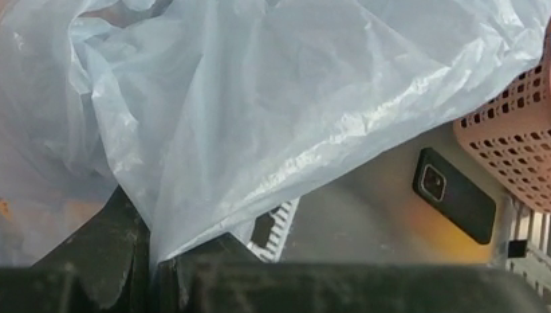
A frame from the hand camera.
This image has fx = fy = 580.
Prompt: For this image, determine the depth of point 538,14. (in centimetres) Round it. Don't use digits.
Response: fourteen centimetres

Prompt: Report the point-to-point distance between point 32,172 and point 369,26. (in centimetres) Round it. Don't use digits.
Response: eight centimetres

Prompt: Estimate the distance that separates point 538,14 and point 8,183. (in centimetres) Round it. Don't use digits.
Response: thirteen centimetres

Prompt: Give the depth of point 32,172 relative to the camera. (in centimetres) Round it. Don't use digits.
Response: twelve centimetres

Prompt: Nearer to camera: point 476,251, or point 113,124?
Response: point 113,124

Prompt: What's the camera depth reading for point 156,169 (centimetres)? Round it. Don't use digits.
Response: ten centimetres

